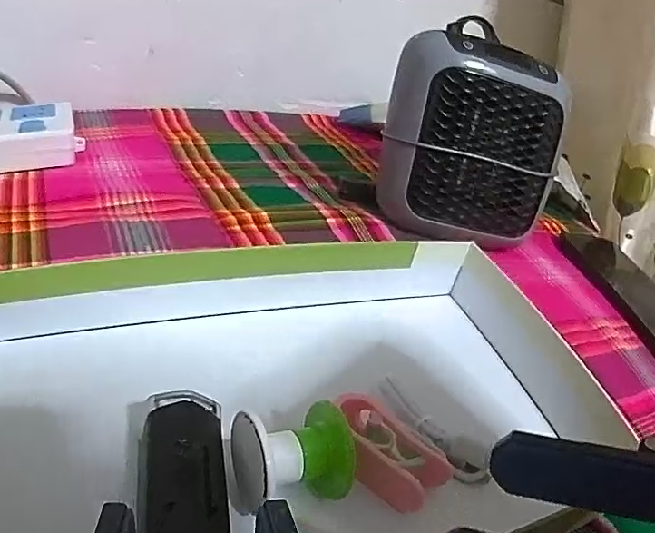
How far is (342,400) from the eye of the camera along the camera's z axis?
0.646 feet

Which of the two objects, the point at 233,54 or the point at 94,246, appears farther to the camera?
the point at 233,54

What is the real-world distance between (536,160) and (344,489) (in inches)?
10.21

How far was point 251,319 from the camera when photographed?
248mm

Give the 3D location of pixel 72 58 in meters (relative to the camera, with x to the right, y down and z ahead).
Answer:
(-0.206, -0.190, 0.425)

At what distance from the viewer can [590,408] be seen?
0.731ft

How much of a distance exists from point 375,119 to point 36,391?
436 millimetres

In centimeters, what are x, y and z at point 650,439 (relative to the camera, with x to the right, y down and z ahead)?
(9.5, 4.2, 13.4)

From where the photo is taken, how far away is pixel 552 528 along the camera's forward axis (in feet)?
0.549

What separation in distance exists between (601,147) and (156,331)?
0.482 meters

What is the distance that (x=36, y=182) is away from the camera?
32.0cm

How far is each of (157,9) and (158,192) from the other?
8.23 inches

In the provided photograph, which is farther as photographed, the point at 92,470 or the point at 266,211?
the point at 266,211

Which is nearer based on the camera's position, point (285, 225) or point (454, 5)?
point (285, 225)

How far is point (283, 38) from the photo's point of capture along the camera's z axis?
502mm

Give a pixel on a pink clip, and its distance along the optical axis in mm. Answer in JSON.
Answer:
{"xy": [384, 455], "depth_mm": 181}

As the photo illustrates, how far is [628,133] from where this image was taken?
46.5 centimetres

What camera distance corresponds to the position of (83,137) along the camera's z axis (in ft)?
1.313
